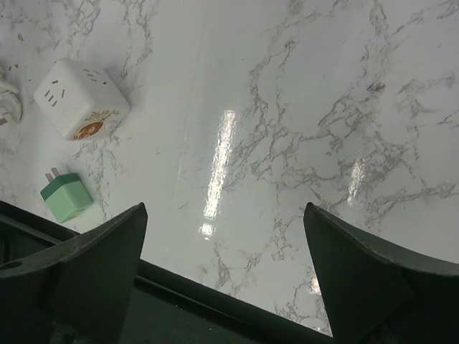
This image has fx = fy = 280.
(1) If you had to point to where the plug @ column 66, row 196 isn't, would you point left or right of centre?
Solution: right
(2) Sliding the plug straight sideways out of the frame, which way is the shorter trip, left or right?
Solution: left
